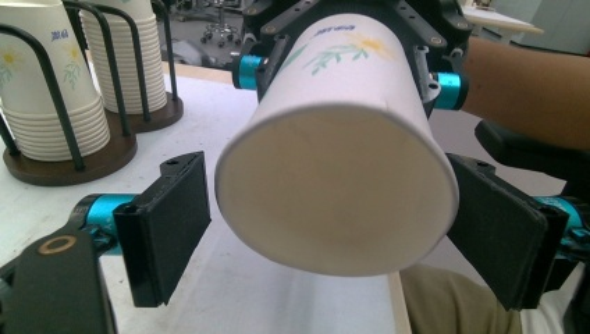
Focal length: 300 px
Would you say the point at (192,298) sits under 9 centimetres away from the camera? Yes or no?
no
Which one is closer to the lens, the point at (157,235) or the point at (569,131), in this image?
the point at (157,235)
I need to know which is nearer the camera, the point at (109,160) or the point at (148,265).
the point at (148,265)
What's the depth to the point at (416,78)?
roughly 11.8 centimetres
